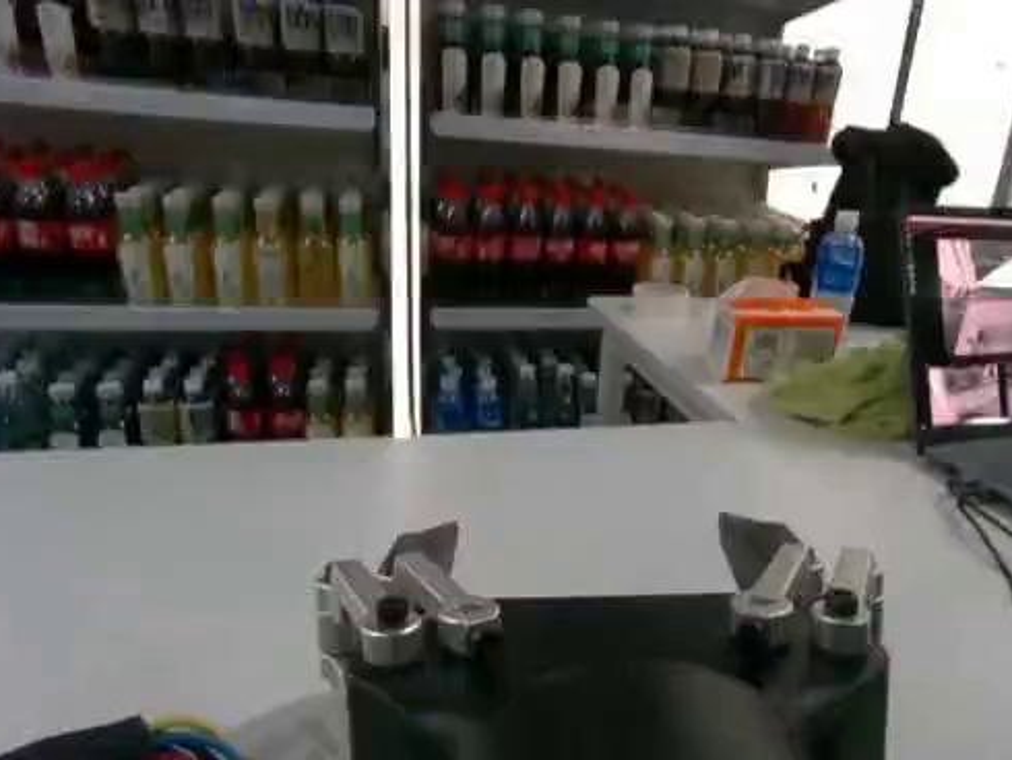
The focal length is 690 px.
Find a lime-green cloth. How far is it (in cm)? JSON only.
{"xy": [847, 395], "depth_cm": 71.9}
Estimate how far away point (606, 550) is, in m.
0.473
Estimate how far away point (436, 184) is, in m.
1.325
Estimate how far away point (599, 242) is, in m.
1.385
